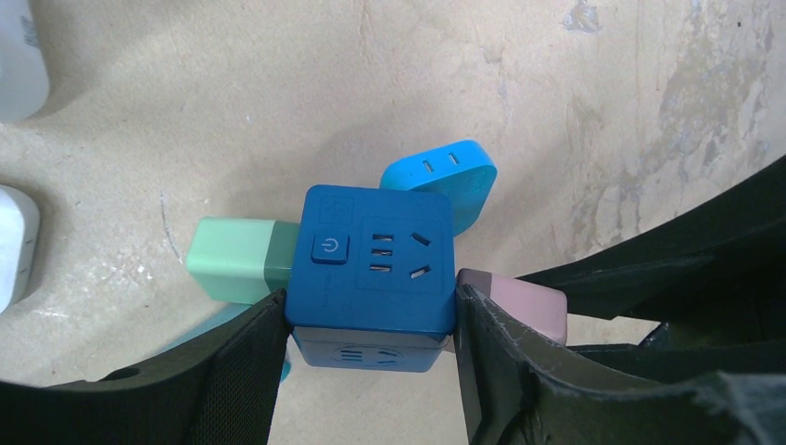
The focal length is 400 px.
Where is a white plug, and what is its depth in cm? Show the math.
Pixel: (20, 217)
Endpoints: (19, 191), (19, 298)
Span in the image = 298 − 191 = 107 px
Physical span ≈ 4.5 cm
Depth = focal length × physical span ÷ span in the image = 400 × 4.5 ÷ 107 = 16.8 cm
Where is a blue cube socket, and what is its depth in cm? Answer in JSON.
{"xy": [369, 311], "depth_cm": 13.5}
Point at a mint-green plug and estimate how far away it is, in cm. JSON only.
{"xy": [241, 252], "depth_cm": 15.3}
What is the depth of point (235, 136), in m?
0.195
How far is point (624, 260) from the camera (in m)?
0.145
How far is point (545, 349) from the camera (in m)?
0.094
